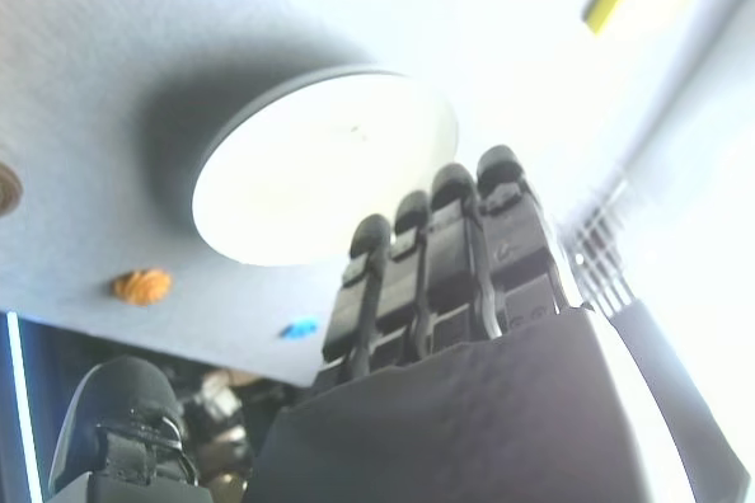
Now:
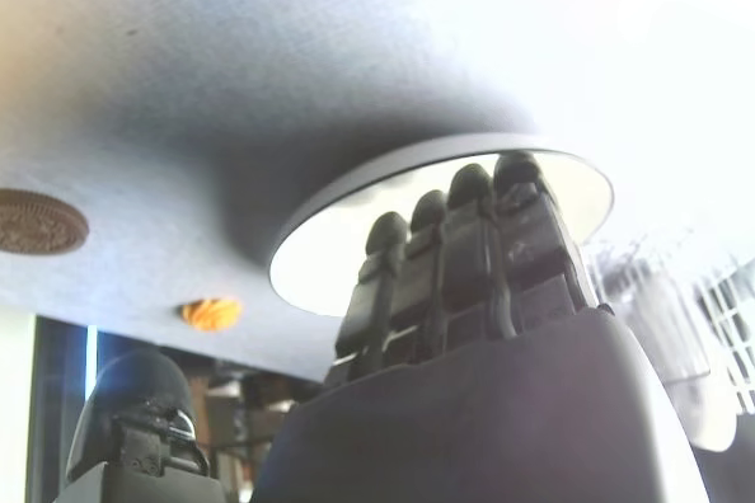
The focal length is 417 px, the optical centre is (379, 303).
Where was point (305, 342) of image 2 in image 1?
[239, 321]
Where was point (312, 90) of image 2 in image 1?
[205, 38]
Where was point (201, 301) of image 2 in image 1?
[131, 273]
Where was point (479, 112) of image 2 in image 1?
[340, 52]
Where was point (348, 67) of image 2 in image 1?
[231, 17]
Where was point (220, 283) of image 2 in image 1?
[148, 249]
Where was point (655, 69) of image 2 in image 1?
[464, 11]
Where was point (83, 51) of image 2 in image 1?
[19, 10]
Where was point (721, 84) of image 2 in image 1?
[518, 22]
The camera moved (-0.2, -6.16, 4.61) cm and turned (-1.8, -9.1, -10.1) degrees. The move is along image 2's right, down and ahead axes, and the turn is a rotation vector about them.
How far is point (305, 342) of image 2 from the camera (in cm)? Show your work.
Same point in image 1: (239, 321)
Lens distortion: small
Corrected for the turn = (239, 321) rotated by (1.8, 9.1, 10.1) degrees = (309, 289)
Shift in y = 289 − 342 = -53 px
Pixels from centre = 289 − 303 = -14 px
Depth = (focal length × move down − pixels from centre × move ahead) ÷ shift = (417 × (-6.16) − (-14) × 4.61) ÷ (-53) = (-2568.72 − (-64.54)) ÷ (-53) = -2504.18 ÷ (-53) = 47.2 cm
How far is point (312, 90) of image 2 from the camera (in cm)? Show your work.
Same point in image 1: (205, 38)
Lens distortion: small
Corrected for the turn = (205, 38) rotated by (1.8, 9.1, 10.1) degrees = (324, 11)
Shift in y = 11 − 90 = -79 px
Pixels from centre = 11 − 303 = -292 px
Depth = (focal length × move down − pixels from centre × move ahead) ÷ shift = (417 × (-6.16) − (-292) × 4.61) ÷ (-79) = (-2568.72 − (-1346.12)) ÷ (-79) = -1222.6 ÷ (-79) = 15.5 cm
